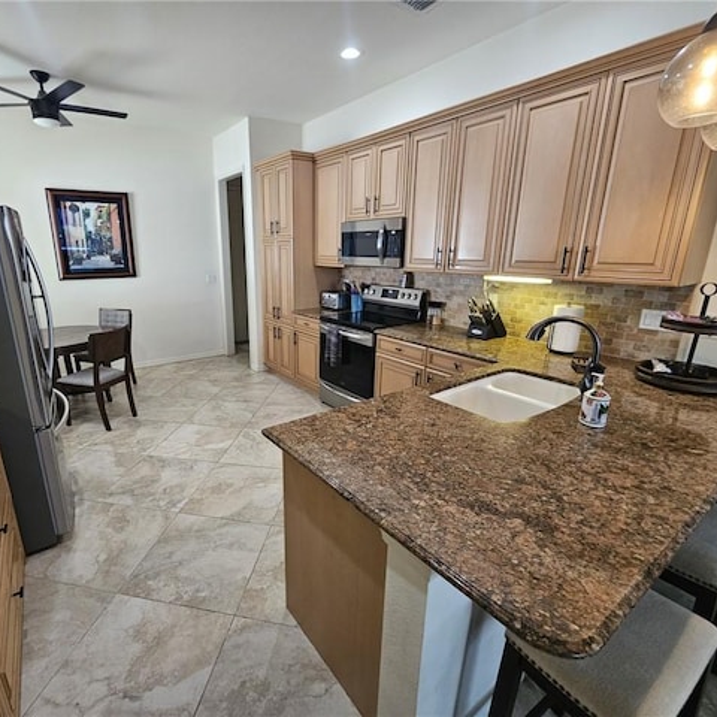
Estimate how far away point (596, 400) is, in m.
1.390
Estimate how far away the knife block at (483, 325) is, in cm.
279.9
